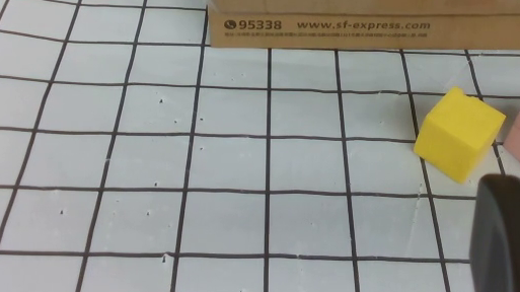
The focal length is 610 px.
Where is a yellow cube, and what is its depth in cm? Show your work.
Position in the image: (460, 129)
Edges: (435, 166), (478, 101)
Size in pixels = √((478 - 435)² + (166 - 101)²) = 78 px
Physical size ≈ 4.9 cm
Distance = focal length · physical size / size in pixels = 610 · 4.9 / 78 = 38.3 cm
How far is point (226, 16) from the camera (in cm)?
42.9
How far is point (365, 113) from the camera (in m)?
0.420
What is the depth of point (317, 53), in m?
0.457
